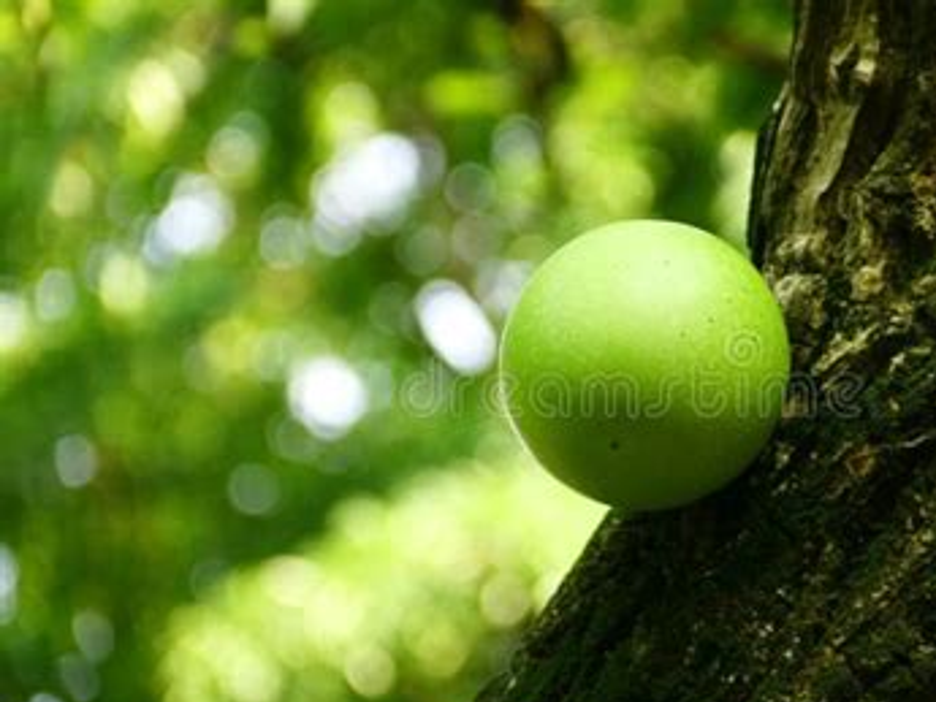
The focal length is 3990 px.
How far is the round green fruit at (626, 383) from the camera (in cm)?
160.5
